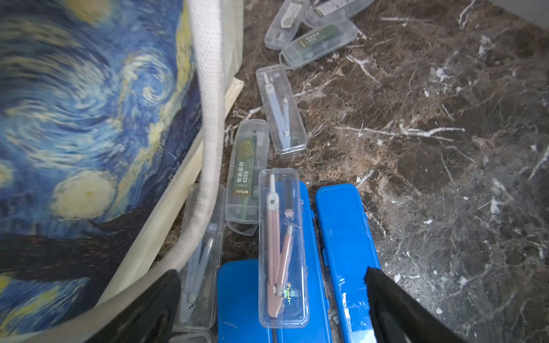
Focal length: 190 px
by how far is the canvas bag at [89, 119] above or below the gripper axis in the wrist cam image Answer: up 0.063 meters
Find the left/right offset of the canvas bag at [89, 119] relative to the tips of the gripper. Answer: left 0.105 meters
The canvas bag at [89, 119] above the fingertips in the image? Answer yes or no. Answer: yes
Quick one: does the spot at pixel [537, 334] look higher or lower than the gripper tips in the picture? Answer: lower
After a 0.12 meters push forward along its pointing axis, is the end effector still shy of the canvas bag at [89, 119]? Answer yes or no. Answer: no
